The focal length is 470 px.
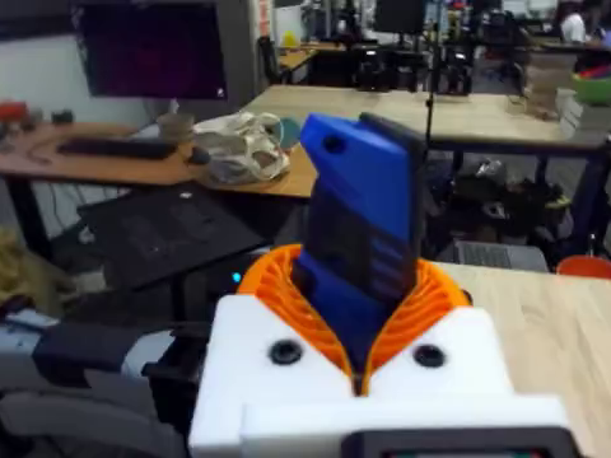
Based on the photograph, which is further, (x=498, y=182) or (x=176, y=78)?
(x=498, y=182)

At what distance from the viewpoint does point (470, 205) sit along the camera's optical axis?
8.418 ft

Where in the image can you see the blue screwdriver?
[360,235]

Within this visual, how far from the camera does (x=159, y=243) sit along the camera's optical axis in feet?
3.06

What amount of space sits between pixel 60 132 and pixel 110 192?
46.5 cm

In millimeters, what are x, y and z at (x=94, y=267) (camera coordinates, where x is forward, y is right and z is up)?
(2242, -963, -178)

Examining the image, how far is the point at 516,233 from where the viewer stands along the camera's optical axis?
241.4 centimetres

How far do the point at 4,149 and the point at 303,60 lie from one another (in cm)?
234.4

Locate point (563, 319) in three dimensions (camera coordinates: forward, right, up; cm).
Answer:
(77.5, 44.7, -15.8)

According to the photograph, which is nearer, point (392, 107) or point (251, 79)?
point (392, 107)

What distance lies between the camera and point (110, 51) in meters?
1.74

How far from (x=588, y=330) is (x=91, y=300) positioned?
193.2 cm

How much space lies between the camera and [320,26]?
4186 millimetres

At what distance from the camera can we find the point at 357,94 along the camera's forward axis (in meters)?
2.62

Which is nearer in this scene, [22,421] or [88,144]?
[22,421]

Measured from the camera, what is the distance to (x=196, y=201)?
1.08m

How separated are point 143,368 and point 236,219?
2.013ft

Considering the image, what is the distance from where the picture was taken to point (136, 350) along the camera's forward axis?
1.354 feet
